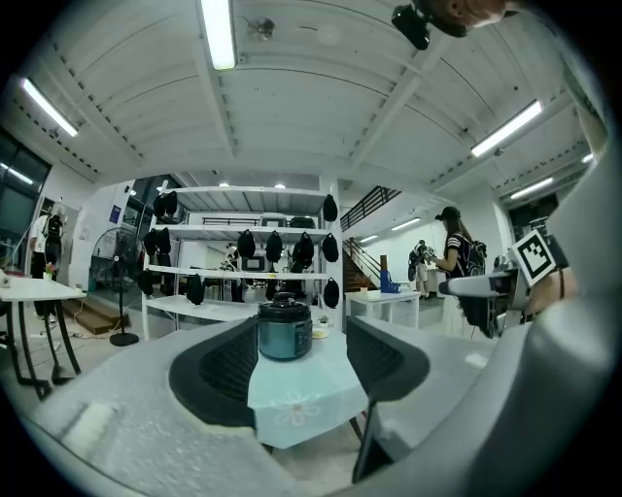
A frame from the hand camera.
Question: Tell me how far into the scene point (326,371) sits, measured from the camera. Answer in cm. Digits only.
Answer: 45

Question: Identify whichever of point (400,210) and point (275,167) lies farther from the camera.
Answer: point (400,210)

Question: In terms of distance to the camera, which is greater: point (389,168) or point (440,224)?
Answer: point (440,224)

Question: distance camera point (410,141)
Answer in cm. Digits only.
Answer: 166

Question: Depth estimate for point (425,277), please. Answer in cm. Digits only.
Answer: 274

